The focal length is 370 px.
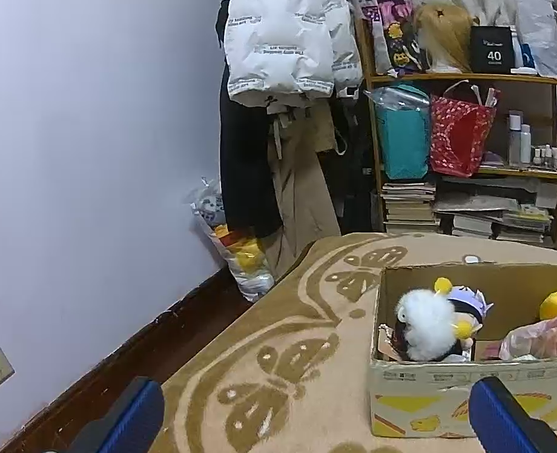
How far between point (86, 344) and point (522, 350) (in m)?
1.156

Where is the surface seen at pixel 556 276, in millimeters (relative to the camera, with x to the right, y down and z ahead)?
(301, 46, 323)

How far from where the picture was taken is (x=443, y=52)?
1081mm

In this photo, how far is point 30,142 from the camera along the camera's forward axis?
2.824 feet

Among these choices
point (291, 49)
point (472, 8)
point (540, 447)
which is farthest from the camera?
point (472, 8)

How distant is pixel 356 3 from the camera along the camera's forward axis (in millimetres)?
1128

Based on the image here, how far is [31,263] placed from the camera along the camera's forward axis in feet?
2.908

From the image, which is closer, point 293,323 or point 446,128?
point 293,323

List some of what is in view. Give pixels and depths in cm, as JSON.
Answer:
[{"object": "wooden shelf", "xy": [513, 78], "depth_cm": 94.9}, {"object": "cardboard box", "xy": [428, 405], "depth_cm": 27.0}, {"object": "fluffy white plush", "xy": [428, 324], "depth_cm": 27.0}, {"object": "hanging white puffer jacket", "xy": [286, 24], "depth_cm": 92.7}]

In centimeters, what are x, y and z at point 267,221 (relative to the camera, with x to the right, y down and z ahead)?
(-3.9, -1.8, 129.0)

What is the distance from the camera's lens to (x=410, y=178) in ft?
4.060

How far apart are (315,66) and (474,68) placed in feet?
1.797

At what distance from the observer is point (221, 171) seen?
126.4 centimetres

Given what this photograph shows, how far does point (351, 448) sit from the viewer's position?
11.87 inches

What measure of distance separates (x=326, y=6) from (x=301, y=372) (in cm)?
104.1

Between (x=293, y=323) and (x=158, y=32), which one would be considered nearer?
(x=293, y=323)

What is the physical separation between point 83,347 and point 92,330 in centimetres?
6.1

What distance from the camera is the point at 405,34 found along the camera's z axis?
108.5 centimetres
